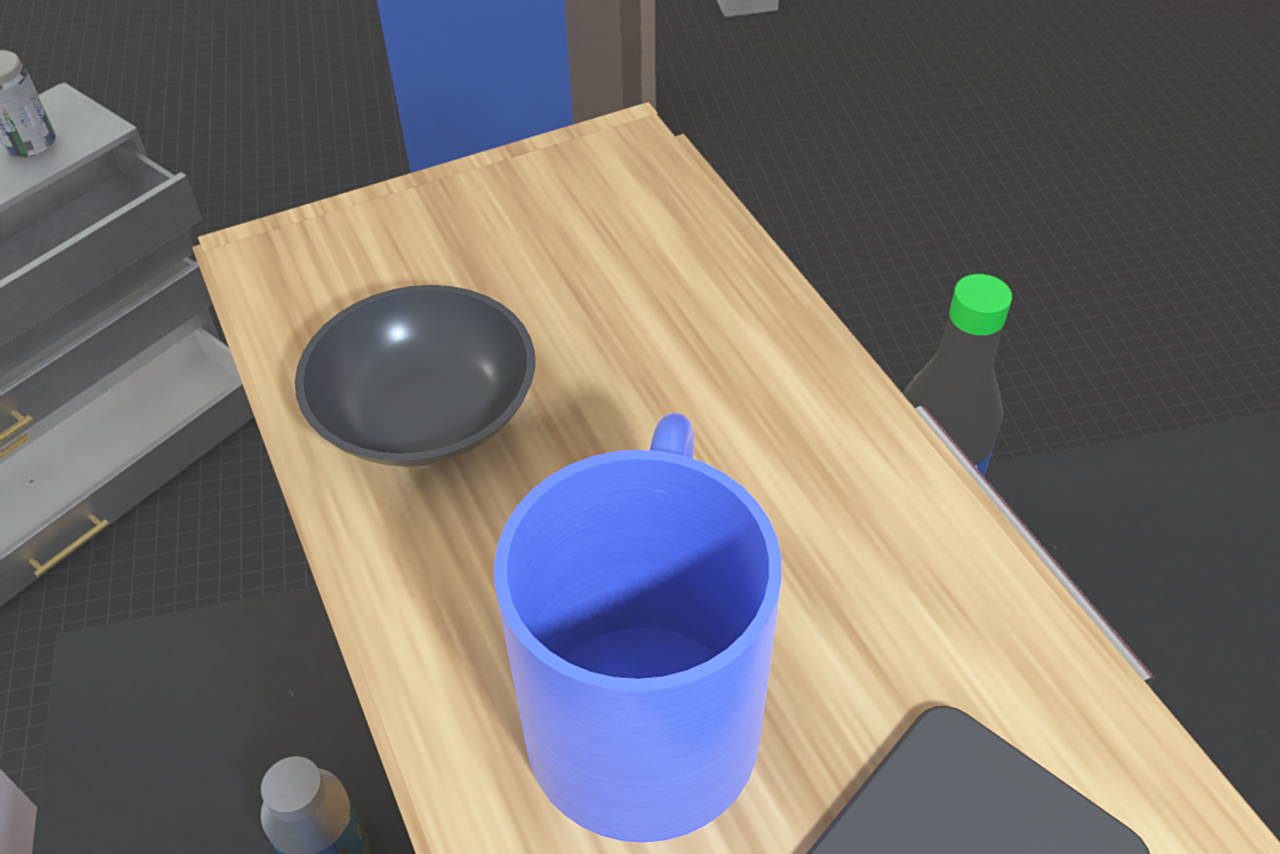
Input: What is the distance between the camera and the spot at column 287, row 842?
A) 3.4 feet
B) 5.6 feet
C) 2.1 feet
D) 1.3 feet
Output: C
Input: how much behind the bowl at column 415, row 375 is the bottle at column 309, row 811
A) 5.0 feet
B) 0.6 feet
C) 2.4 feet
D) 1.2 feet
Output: B
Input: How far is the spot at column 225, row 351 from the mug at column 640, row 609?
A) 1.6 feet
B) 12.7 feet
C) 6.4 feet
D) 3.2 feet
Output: C
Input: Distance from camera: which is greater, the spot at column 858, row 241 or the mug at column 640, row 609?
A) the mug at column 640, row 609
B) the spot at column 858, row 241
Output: B
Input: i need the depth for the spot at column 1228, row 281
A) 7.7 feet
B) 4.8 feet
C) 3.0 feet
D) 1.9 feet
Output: A
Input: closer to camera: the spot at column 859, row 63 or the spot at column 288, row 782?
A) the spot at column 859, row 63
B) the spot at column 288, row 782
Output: B
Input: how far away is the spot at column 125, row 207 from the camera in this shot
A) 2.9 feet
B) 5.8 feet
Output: B
